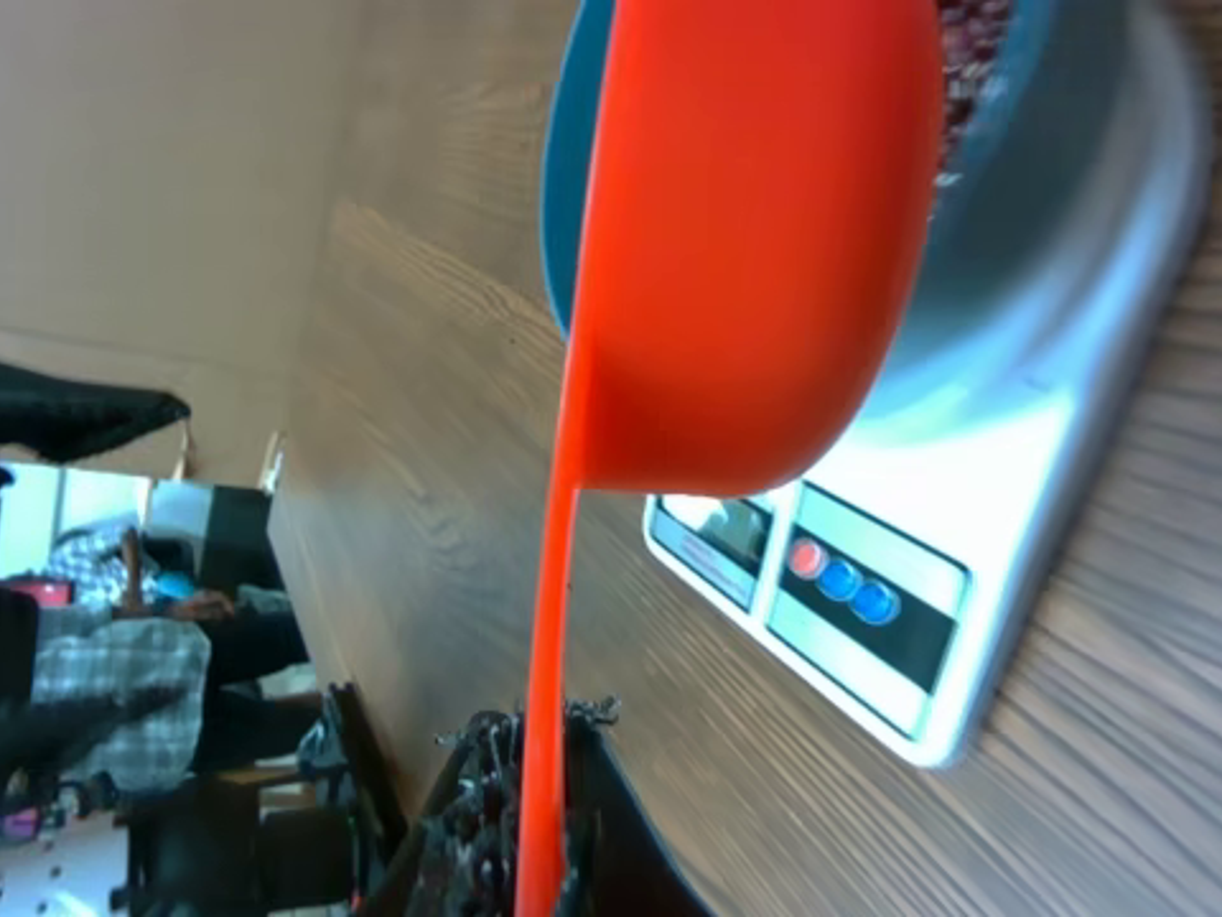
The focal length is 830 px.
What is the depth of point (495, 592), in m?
0.491
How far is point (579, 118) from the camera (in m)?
0.267
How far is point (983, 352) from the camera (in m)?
0.201
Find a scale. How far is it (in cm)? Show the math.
Location: (874, 564)
Edges: (776, 655), (1201, 212)
Size in the image = √((1201 - 776)² + (655 - 212)²) = 614 px
True size ≈ 16.8 cm
Distance = focal length × true size / size in the image = 830 × 16.8 / 614 = 22.7 cm
